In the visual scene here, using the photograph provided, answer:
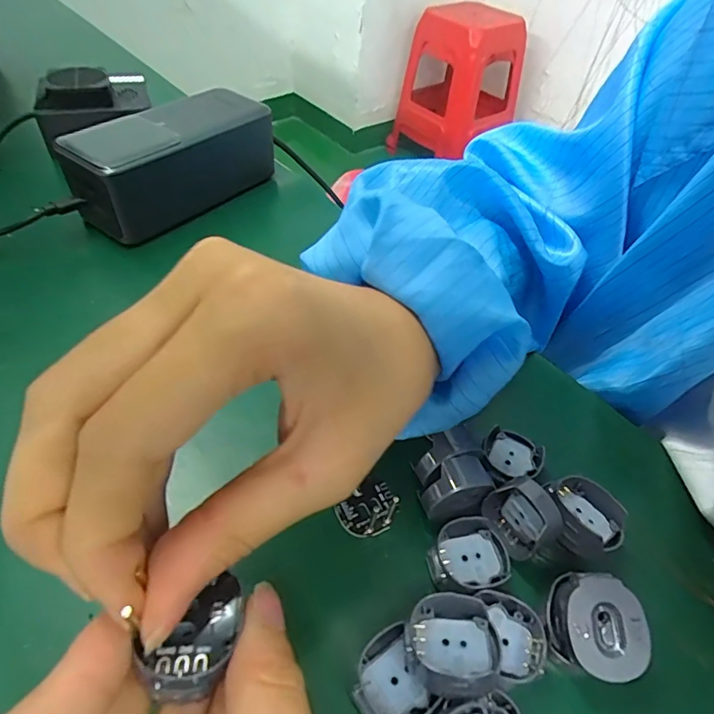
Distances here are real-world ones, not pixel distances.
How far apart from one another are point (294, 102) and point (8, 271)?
6.530ft

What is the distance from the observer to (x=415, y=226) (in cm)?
15.0

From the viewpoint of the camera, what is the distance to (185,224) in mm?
310

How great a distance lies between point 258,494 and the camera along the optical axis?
0.382ft

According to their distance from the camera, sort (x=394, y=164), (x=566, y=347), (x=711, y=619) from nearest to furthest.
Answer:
1. (x=711, y=619)
2. (x=394, y=164)
3. (x=566, y=347)

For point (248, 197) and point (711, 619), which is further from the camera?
point (248, 197)

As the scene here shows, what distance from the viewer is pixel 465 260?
0.147 meters

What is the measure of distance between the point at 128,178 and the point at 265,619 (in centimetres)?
24.5

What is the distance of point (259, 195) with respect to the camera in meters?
0.344

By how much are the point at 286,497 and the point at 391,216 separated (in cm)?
9.0

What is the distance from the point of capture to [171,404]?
94 millimetres

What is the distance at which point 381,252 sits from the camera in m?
0.150

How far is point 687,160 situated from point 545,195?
0.214ft

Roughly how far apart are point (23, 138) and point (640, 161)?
15.71 inches

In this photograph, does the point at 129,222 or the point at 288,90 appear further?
the point at 288,90

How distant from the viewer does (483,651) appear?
0.144m

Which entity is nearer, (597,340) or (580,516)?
(580,516)

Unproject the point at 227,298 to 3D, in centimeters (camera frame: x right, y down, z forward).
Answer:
(-2.6, -1.2, 9.8)

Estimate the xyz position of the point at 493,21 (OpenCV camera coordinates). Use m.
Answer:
(0.437, -1.076, 1.532)

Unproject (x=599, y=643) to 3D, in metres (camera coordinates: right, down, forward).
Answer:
(0.075, 0.089, 0.148)

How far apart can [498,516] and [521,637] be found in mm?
42

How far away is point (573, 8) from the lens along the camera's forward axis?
1606 mm

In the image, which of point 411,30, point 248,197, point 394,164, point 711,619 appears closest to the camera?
point 711,619
